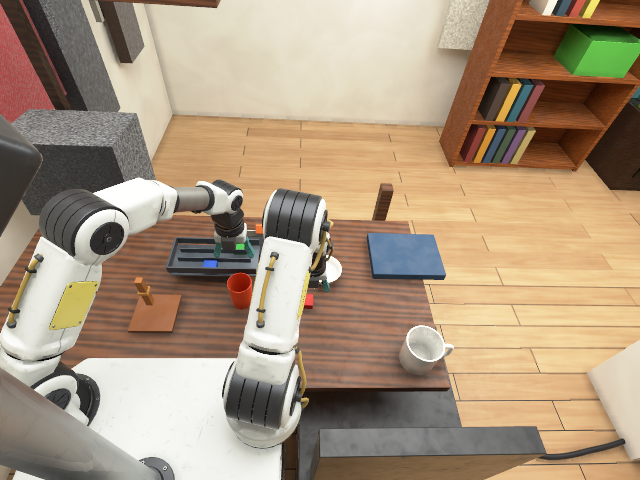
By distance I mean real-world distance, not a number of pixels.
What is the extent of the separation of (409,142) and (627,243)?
1.68m

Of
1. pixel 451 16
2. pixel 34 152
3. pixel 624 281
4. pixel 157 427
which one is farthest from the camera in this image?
pixel 451 16

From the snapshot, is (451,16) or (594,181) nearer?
(451,16)

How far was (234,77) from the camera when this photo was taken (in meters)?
2.90

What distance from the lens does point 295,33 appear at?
266.9cm

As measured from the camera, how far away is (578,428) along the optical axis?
5.407 feet

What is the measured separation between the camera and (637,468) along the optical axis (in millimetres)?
1556

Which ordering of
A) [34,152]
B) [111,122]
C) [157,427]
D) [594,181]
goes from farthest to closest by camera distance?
[594,181] > [111,122] > [157,427] > [34,152]

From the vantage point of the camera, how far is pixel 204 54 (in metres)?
2.76

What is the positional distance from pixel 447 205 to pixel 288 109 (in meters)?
1.55

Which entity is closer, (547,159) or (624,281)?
(624,281)

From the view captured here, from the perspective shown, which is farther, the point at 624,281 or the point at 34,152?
the point at 624,281

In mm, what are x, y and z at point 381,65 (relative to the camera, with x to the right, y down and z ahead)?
(481, -1365, 2859)

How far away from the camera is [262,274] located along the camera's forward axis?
536 millimetres

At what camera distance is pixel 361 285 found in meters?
1.18

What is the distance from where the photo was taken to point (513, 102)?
2.52 metres

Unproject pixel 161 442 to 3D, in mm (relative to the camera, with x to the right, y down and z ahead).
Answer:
(-267, 341, 616)

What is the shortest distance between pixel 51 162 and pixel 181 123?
2062 millimetres

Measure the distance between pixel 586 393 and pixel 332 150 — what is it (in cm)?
221.2

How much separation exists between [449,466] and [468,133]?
2543mm

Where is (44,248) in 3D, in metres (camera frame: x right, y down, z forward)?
(-0.379, 0.012, 0.502)

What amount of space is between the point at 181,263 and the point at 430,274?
790 mm

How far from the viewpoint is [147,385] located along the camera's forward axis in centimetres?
67.5
